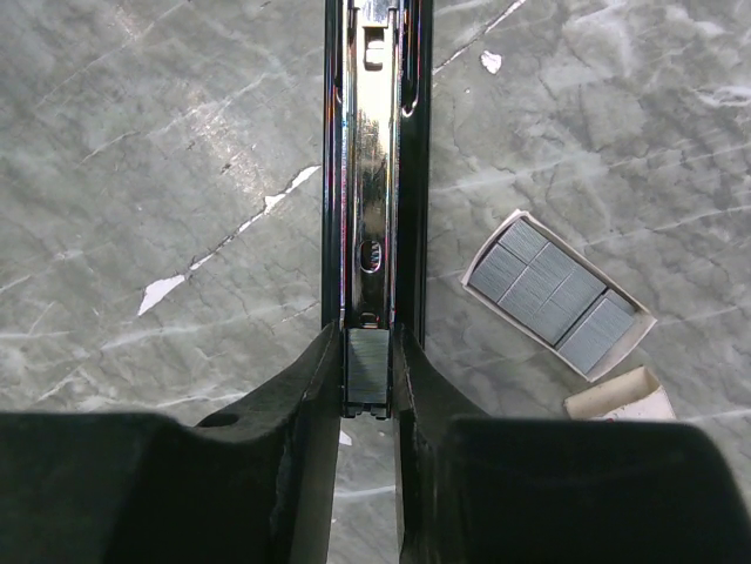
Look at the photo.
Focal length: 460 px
1. So is the tan-and-white box at (645,320) left of the fingers, or right of them?
Options: left | right
right
2. What's the distance from my viewpoint to the tan-and-white box at (645,320)?
Options: 20.7 centimetres | 14.7 centimetres
14.7 centimetres
